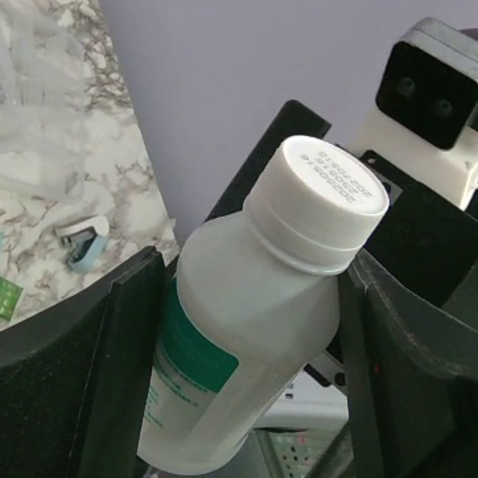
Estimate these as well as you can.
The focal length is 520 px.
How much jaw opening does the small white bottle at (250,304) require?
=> Around 4.1 cm across.
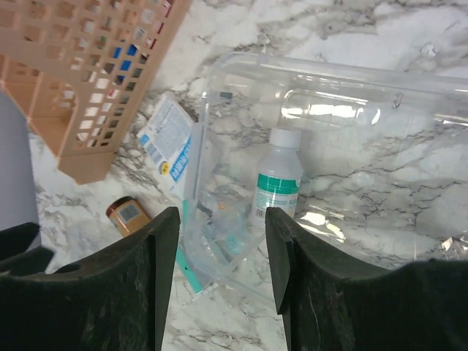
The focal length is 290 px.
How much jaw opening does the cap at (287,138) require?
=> Around 1.7 cm across.
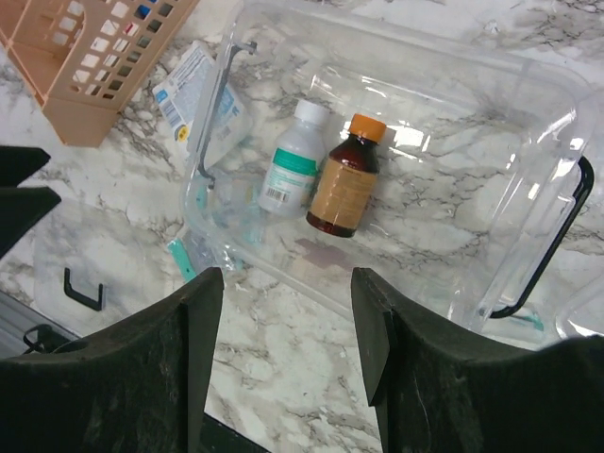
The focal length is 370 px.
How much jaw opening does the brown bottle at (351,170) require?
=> Around 4.2 cm across.
